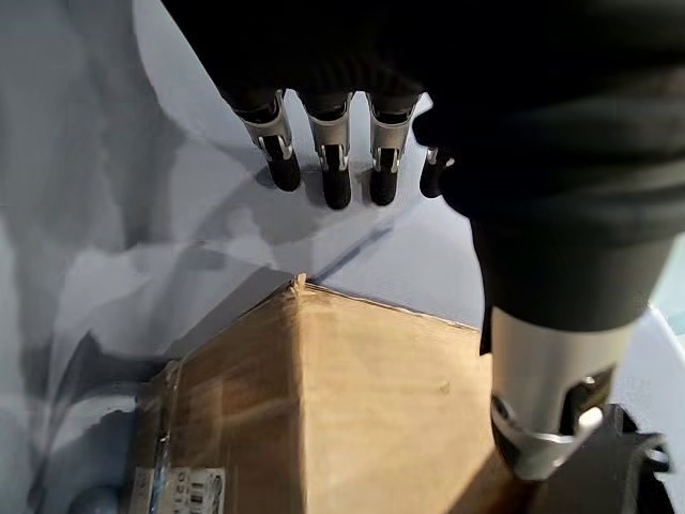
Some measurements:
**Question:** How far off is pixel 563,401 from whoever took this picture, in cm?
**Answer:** 7.0 centimetres

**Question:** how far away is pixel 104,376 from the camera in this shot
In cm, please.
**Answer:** 17.0 centimetres

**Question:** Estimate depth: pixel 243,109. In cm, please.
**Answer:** 12.4 centimetres

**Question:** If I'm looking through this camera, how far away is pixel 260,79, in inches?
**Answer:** 3.4 inches

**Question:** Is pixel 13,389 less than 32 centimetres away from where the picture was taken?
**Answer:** yes

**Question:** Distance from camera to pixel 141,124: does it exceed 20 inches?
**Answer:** no

